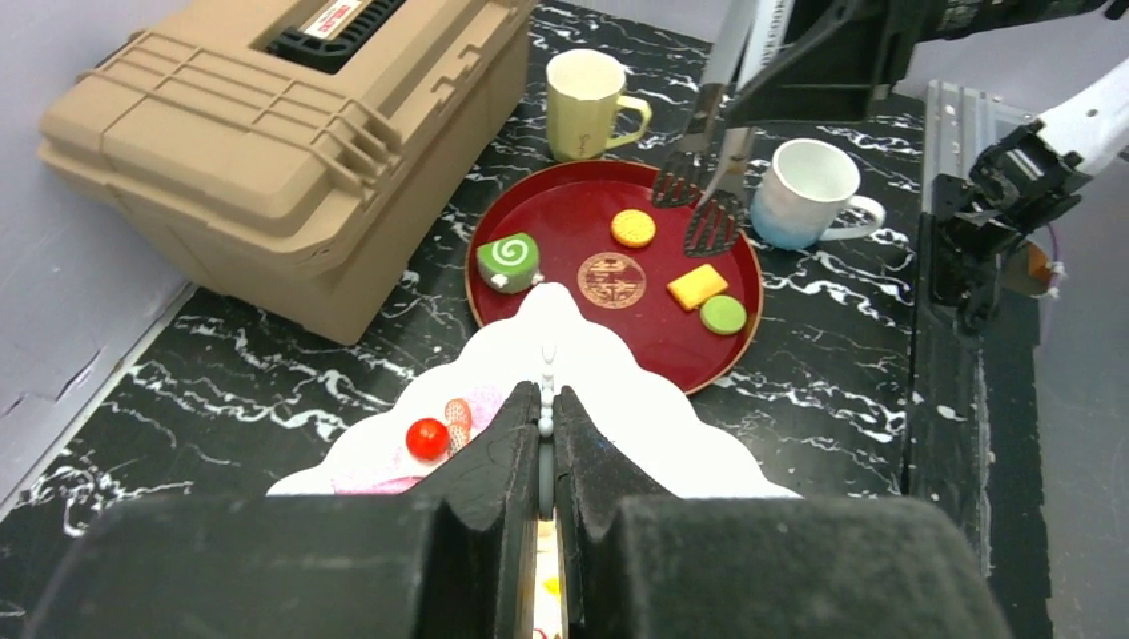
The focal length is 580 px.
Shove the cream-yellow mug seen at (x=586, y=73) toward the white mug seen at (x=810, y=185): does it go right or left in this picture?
right
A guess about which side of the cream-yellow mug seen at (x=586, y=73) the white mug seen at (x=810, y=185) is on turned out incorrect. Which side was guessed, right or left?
left
